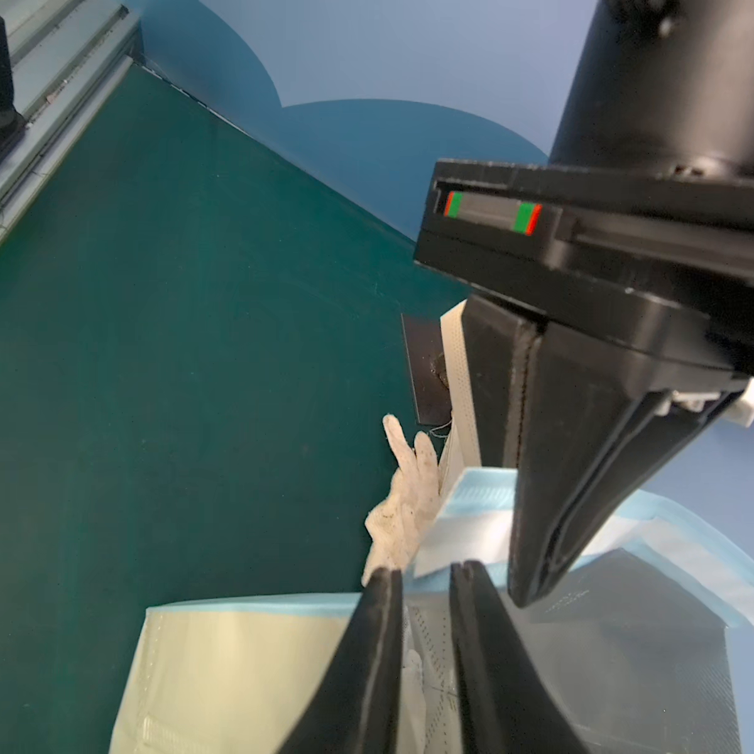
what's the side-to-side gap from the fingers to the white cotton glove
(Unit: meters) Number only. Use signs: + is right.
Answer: -0.02
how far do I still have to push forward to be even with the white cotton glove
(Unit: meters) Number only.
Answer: 0.26
